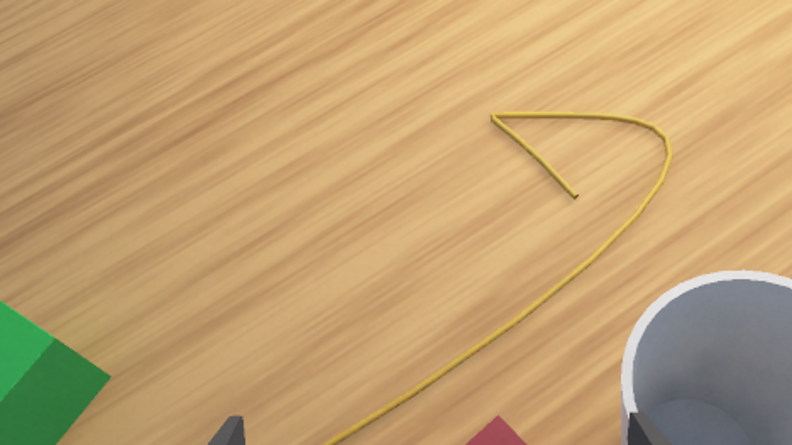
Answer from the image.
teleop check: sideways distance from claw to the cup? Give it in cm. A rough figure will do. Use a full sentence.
The lateral move that lines the hand up with the cup is 12 centimeters to the right.
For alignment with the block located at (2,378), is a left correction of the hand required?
Yes.
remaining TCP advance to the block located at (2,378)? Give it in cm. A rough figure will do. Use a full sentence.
The block located at (2,378) lies ahead of the gripper tips, along the gripper axis, by 12 centimeters.
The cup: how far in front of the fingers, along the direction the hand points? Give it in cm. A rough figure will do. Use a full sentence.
Along where the gripper points, the separation between its tips and the cup is 10 centimeters.
